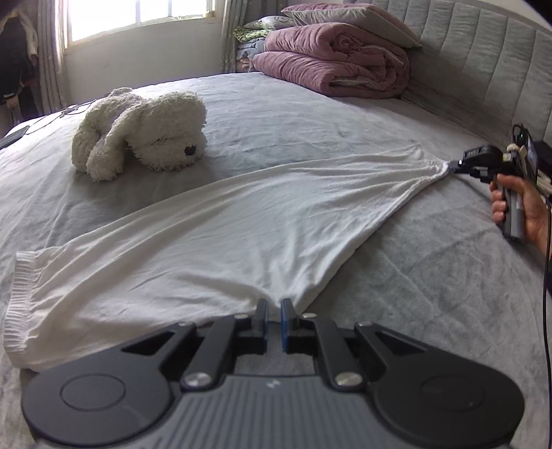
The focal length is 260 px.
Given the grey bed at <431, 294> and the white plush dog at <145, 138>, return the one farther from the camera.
the white plush dog
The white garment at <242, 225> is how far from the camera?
25.7 centimeters
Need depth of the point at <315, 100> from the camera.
72.4 centimeters
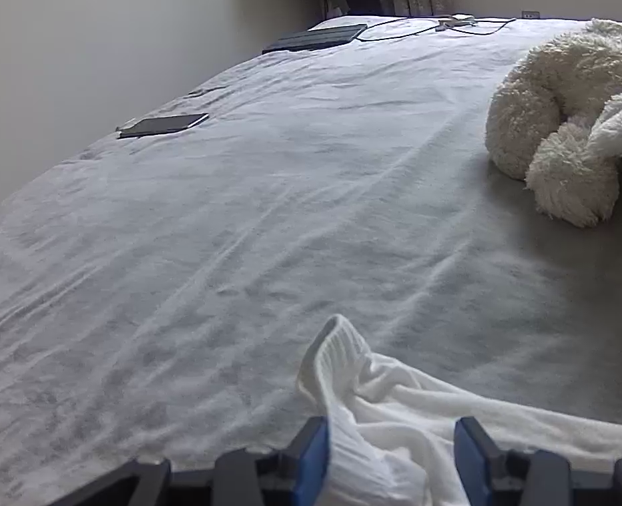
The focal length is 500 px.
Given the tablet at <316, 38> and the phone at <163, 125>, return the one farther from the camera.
the tablet
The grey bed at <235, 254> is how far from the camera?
37.2 centimeters
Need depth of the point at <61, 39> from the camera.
137.4 centimeters
